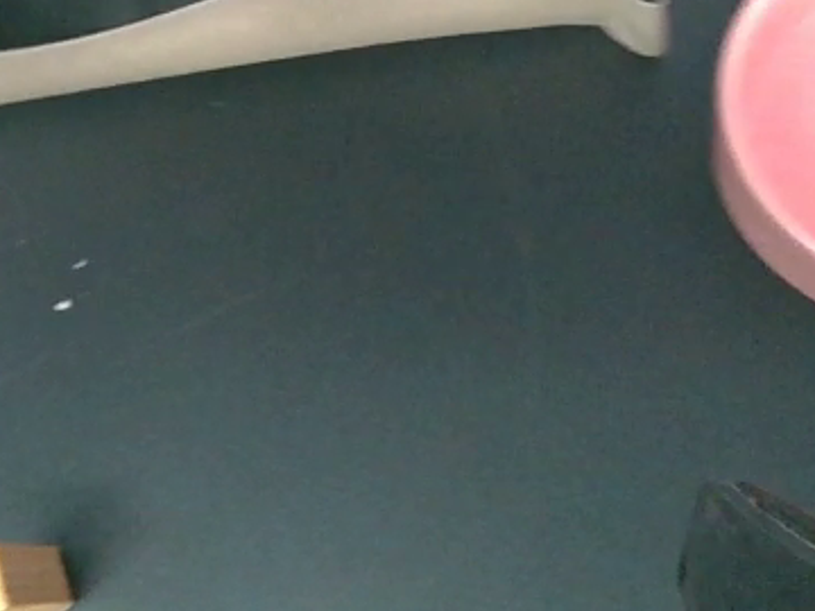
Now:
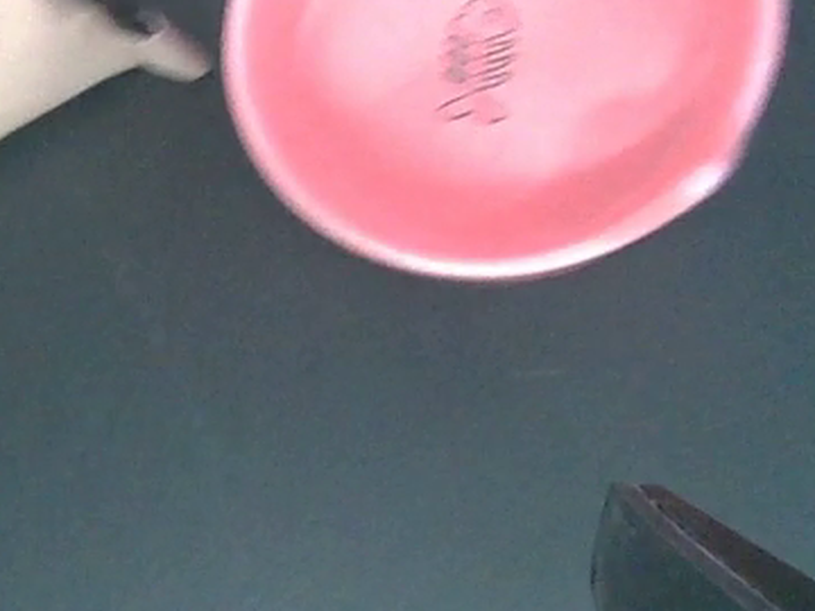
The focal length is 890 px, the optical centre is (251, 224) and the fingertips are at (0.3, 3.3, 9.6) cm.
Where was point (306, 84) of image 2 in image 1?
[775, 98]
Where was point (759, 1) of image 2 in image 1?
out of view
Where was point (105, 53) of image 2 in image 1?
[595, 1]
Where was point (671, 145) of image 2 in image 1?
out of view
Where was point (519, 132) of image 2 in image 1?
out of view
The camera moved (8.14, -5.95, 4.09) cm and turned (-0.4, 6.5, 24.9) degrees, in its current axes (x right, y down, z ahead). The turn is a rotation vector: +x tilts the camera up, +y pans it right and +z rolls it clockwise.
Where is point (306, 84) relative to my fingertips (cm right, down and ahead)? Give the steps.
Same point in image 1: (775, 98)
Lens distortion: small
Corrected for the turn = (775, 98) rotated by (0.4, -6.5, -24.9) degrees = (555, -79)
Disparity in x = 555 - 306 = 249 px
Pixels from centre = 555 - 251 = 304 px
Depth = (focal length * move right - pixels from centre * move ahead) / disparity = (890 * 8.14 - 304 * 4.09) / 249 = (7244.6 - 1243.36) / 249 = 6001.24 / 249 = 24.1 cm
Right of the camera = (x - centre x) * depth / focal length = (306 - 251) * 24.1 / 890 = 1.5 cm
Down from the camera = (y - centre y) * depth / focal length = (84 - 224) * 24.1 / 890 = -3.8 cm
Offset = (right, down, depth) - fingertips = (1.5, -3.8, 24.1) - (0.3, 3.3, 9.6) = (1.2, -7.1, 14.5) cm
If I closed now, would that point be between the fingertips? no
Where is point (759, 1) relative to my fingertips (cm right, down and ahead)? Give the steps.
Same point in image 1: out of view, so can't triangulate
Depth ~ 18.8 cm
Right of the camera ~ 10.9 cm
Down from the camera ~ -4.8 cm
Offset = (right, down, depth) - fingertips = (10.9, -4.8, 18.8) - (0.3, 3.3, 9.6) = (10.6, -8.1, 9.2) cm
If I closed now, would that point be between the fingertips? no
